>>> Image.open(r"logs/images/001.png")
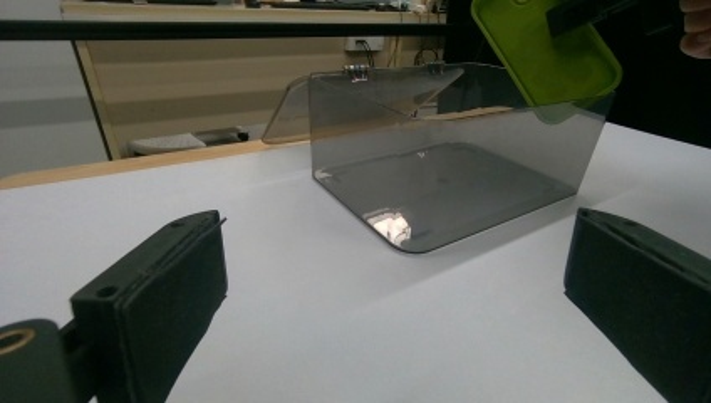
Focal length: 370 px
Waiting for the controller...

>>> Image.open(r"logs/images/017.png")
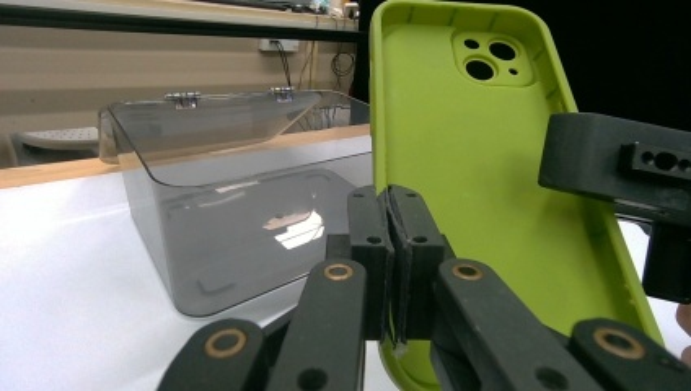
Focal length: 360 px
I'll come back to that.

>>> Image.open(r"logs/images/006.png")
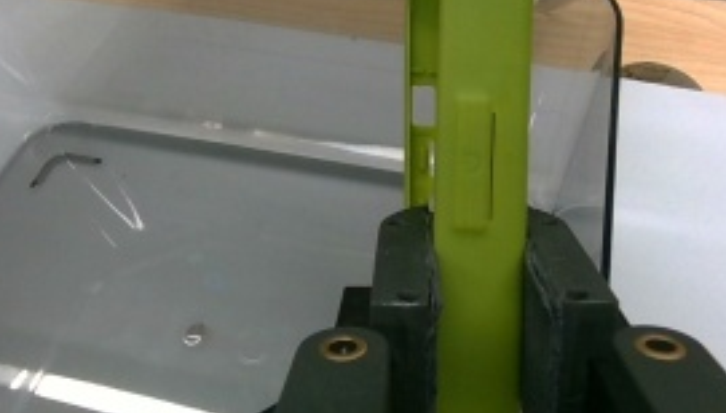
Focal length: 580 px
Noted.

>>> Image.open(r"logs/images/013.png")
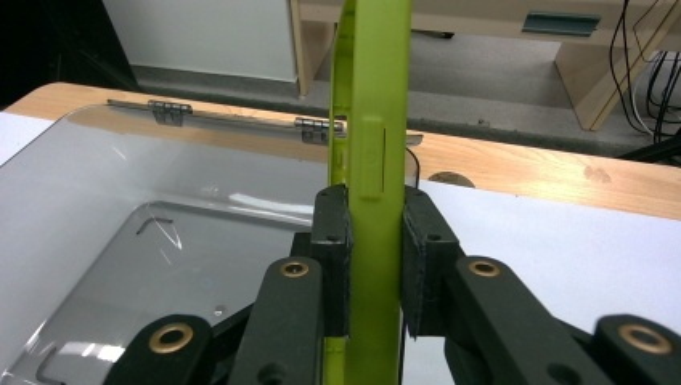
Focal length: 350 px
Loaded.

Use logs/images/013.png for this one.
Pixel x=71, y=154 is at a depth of 232mm.
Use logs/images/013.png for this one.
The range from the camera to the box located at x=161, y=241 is 277mm.
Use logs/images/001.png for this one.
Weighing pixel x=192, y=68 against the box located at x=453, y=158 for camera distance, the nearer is the box located at x=453, y=158.
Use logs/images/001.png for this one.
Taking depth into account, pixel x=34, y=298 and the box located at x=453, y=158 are 261mm apart.
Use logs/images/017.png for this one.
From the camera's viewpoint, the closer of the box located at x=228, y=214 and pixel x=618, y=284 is pixel x=618, y=284.
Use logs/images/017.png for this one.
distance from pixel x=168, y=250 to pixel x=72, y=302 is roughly 89mm
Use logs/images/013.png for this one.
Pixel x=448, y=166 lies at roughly 364mm from the camera.
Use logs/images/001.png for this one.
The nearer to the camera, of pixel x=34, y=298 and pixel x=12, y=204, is pixel x=34, y=298.
